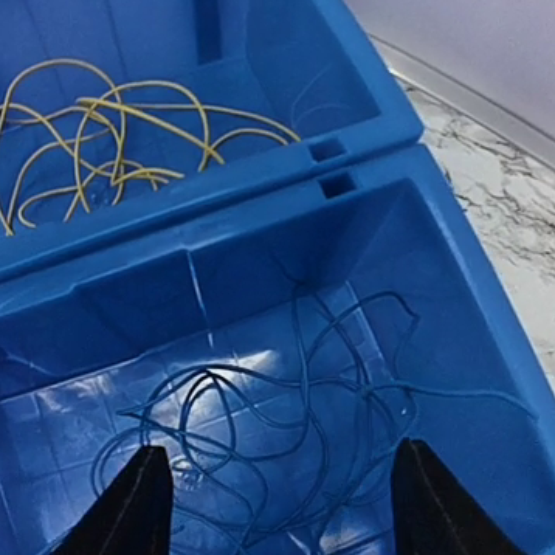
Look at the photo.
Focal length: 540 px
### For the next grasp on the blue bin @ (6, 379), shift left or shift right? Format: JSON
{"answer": "left"}

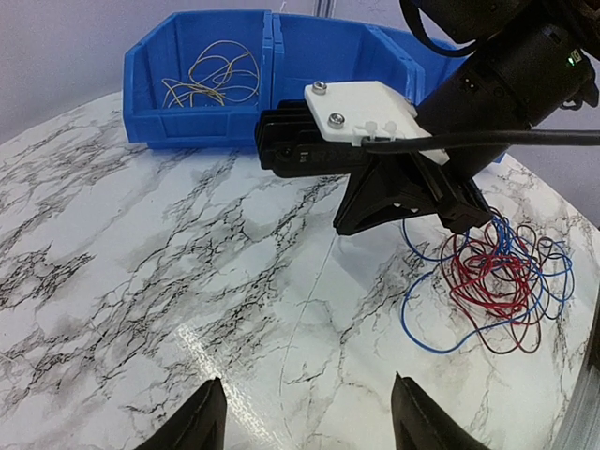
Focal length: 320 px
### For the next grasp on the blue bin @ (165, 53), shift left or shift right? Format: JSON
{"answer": "left"}

